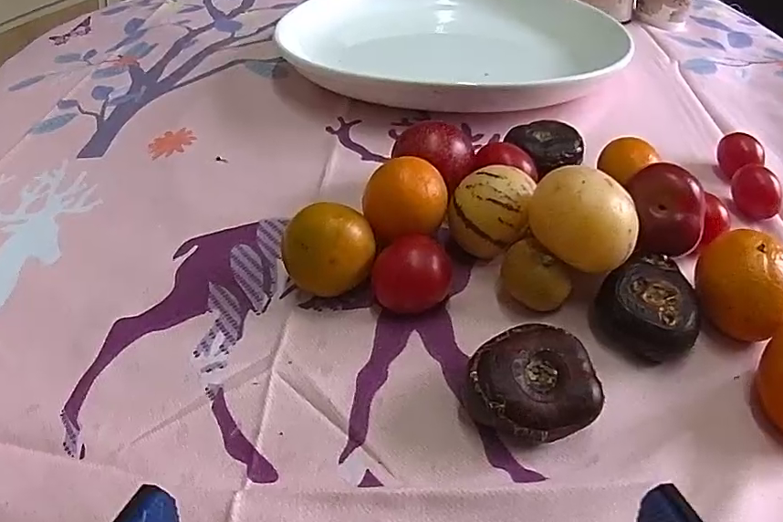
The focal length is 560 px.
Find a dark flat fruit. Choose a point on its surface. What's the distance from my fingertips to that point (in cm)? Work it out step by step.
Where the fingertips would meet: at (405, 482), depth ~ 13.1 cm
Dark flat fruit: at (532, 383), depth ~ 17.4 cm
Ahead = object depth - fingertip depth = 17.4 - 13.1 = 4.3 cm
Right of the fingertips ~ 4.0 cm
Down from the fingertips ~ -2.0 cm
Total distance = sqrt(ahead**2 + right**2 + down**2) = sqrt(4.3**2 + 4.0**2 + (-2.0)**2) = 6.2 cm
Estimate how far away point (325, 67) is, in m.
0.29
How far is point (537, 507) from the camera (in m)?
0.16
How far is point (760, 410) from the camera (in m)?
0.18
